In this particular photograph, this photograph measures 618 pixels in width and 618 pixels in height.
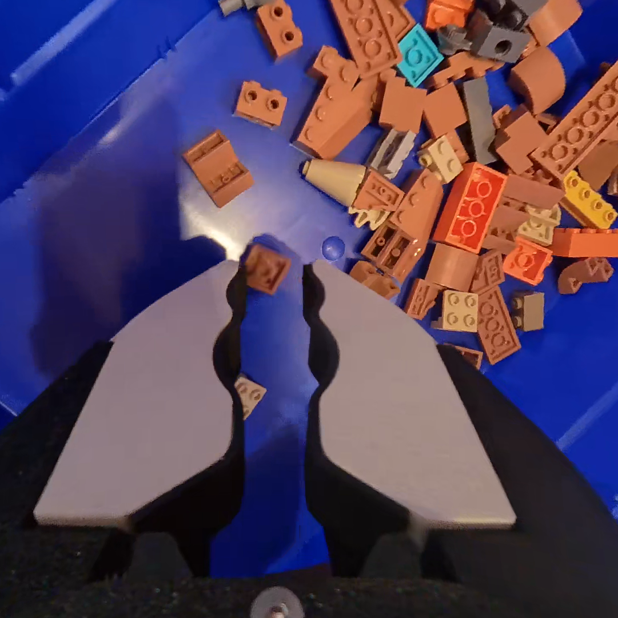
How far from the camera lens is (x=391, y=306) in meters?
0.11

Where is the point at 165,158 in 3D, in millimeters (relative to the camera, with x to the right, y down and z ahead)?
(-52, -54, 159)

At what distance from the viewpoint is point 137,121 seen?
0.507ft

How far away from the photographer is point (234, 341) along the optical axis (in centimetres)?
10.4

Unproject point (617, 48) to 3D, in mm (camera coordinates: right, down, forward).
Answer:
(118, -101, 185)

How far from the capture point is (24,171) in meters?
0.14

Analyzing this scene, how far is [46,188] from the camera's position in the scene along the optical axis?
5.94 inches

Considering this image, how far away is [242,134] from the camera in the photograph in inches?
6.50

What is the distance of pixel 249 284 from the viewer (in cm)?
17.5

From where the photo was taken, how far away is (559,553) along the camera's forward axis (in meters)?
0.06

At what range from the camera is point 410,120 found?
0.17 meters

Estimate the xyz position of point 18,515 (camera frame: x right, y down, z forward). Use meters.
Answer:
(-0.040, 0.028, 0.060)
